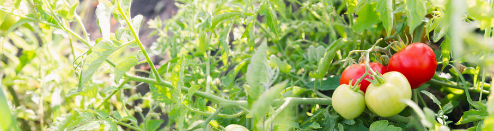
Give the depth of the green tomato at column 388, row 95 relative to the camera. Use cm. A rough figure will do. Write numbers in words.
Forty-five centimetres

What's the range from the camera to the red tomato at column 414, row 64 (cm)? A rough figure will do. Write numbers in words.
Fifty-one centimetres

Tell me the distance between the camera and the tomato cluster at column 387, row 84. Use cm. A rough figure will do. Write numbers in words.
Forty-five centimetres

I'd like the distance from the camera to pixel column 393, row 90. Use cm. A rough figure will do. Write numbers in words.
Forty-four centimetres

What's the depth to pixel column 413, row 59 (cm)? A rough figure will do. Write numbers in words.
Fifty-one centimetres

